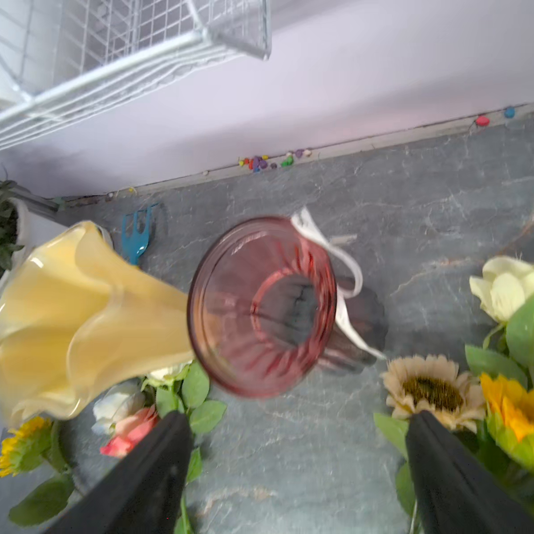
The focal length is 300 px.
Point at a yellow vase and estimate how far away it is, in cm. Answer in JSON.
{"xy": [90, 323], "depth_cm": 20.4}
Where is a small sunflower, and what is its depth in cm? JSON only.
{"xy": [24, 447], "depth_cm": 47.1}
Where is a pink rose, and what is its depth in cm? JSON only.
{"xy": [134, 427], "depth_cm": 38.3}
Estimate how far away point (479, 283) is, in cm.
30.0
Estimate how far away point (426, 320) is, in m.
0.331
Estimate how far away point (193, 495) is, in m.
0.389
